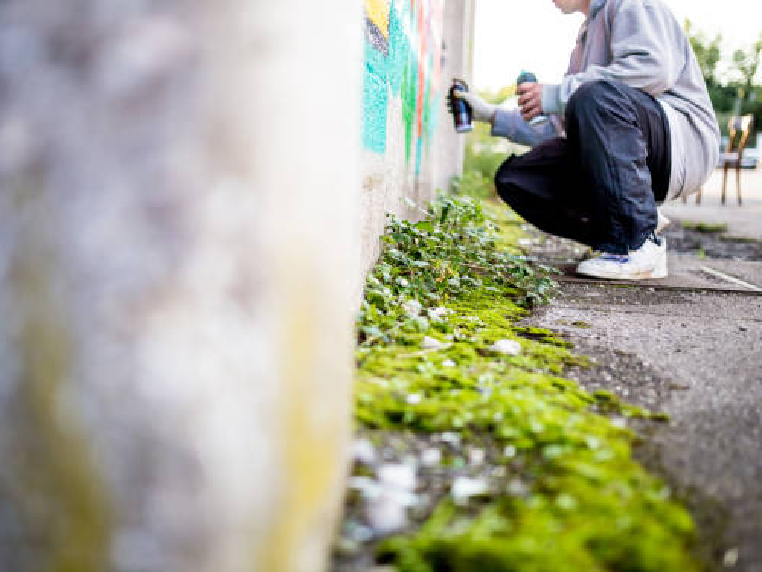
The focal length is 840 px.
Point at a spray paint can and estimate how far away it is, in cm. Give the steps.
Position in the image: (525, 80)
Endpoints: (523, 70), (538, 124)
Size in pixels = √((538 − 523)² + (124 − 70)²) = 56 px
Physical size ≈ 17.2 cm
Depth = focal length × physical size ÷ size in pixels = 840 × 17.2 ÷ 56 = 258.0 cm
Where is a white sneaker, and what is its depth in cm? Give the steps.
Position in the image: (630, 263)
Endpoints: (576, 272), (665, 257)
Size in pixels = √((665 − 576)² + (272 − 257)²) = 90 px
Physical size ≈ 26.7 cm
Depth = focal length × physical size ÷ size in pixels = 840 × 26.7 ÷ 90 = 249.2 cm
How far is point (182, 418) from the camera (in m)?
0.96
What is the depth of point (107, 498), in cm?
96.6
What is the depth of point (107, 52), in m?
0.98
